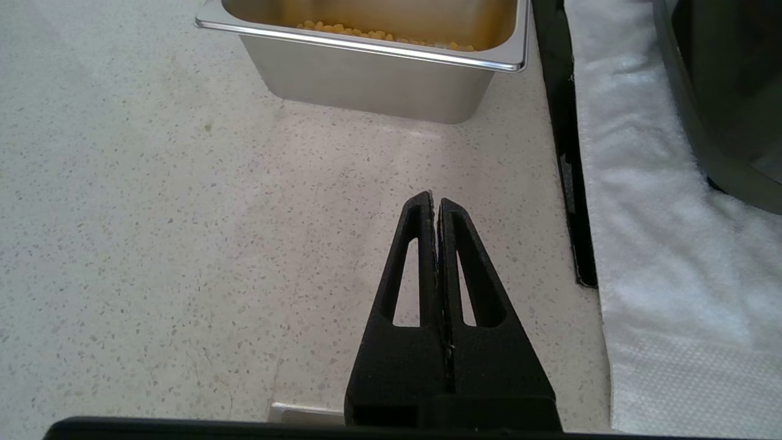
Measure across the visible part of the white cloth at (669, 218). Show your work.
Physical size ~ 12.2 cm
Opposite edges: (591, 228), (757, 209)
Size in pixels = sqrt((757 - 591)**2 + (228 - 209)**2) = 167 px
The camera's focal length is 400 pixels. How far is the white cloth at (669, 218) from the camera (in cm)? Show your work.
Depth = focal length * physical size / size in pixels = 400 * 12.2 / 167 = 29.2 cm
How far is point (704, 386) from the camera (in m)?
0.24
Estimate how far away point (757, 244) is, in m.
0.27
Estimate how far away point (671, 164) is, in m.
0.30
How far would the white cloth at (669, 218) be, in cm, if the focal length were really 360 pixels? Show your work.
Depth = focal length * physical size / size in pixels = 360 * 12.2 / 167 = 26.3 cm
